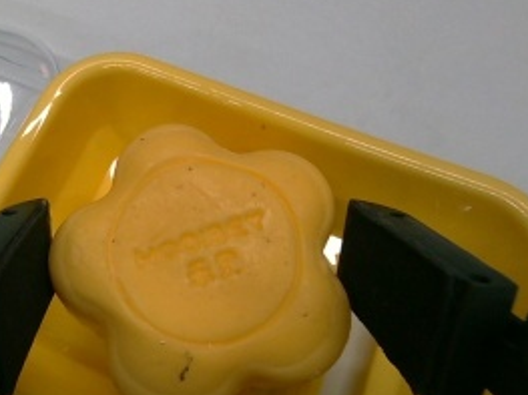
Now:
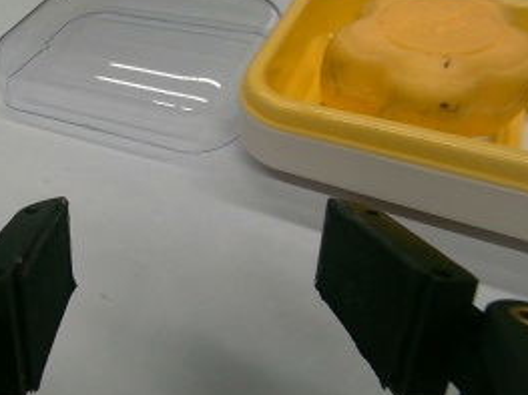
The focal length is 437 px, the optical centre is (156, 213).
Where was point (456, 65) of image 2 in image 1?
[197, 375]
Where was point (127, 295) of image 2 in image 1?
out of view
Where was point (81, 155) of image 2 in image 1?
out of view
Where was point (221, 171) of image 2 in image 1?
out of view
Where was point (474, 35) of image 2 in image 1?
[248, 293]
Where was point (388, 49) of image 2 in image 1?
[115, 306]
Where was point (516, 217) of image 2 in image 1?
out of view
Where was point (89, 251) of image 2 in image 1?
out of view
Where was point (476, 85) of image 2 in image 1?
out of view
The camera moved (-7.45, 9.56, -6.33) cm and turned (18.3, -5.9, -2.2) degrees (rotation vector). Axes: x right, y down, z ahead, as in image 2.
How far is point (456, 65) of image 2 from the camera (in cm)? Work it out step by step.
Match in image 1: (197, 375)
Lens distortion: small
Without the rotation = (197, 375) rotated by (-18.3, 5.9, 2.2) degrees = (246, 570)
Disparity in y = 570 - 65 = 505 px
Pixels from centre = 570 - 213 = 357 px
Depth = (focal length · move down - pixels from centre · move ahead) / disparity = (437 · 9.56 - 357 · (-6.33)) / 505 = (4177.72 - (-2259.81)) / 505 = 6437.53 / 505 = 12.7 cm
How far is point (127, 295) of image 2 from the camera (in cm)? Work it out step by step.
Match in image 1: out of view, so can't triangulate
Depth ≈ 14.6 cm
